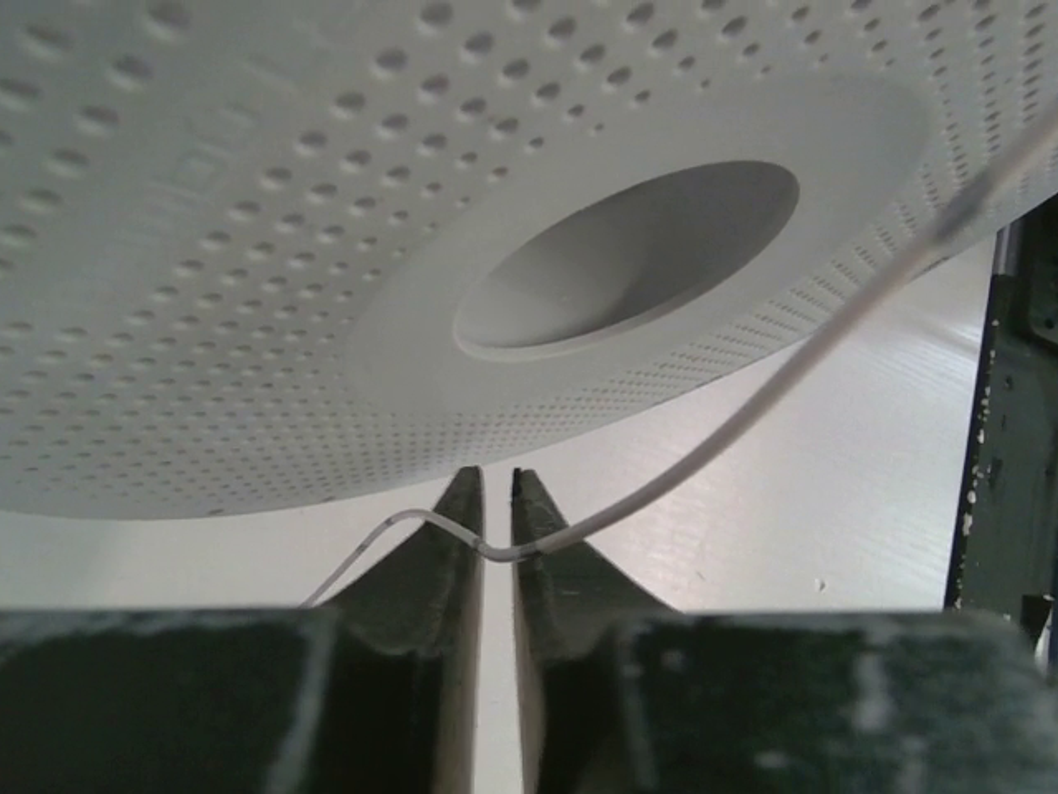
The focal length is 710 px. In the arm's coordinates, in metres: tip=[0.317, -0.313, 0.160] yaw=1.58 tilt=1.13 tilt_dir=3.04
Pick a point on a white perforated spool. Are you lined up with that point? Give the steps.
White perforated spool: pixel (167, 207)
Where the gripper would land, going straight down: (415, 524)
Gap right in the image ≈ -0.048 m
Gap up in the image ≈ 0.010 m
Image right, in the arm's axes = (cos(yaw), sin(yaw)) = (cos(1.58), sin(1.58)) = (-0.009, 1.000)
Image up, in the arm's axes = (-sin(yaw), cos(yaw)) = (-1.000, -0.009)
Move = gap right × image right + gap up × image up = -0.048 × (-0.009, 1.000) + 0.010 × (-1.000, -0.009) = (-0.010, -0.048) m
Goal = tip + move = (0.317, -0.313) + (-0.010, -0.048) = (0.307, -0.361) m
Distance to move = √((-0.010)² + (-0.048)²) = 0.049 m
Lined up (within 0.02 m)? 0.049 ≥ 0.02, so no
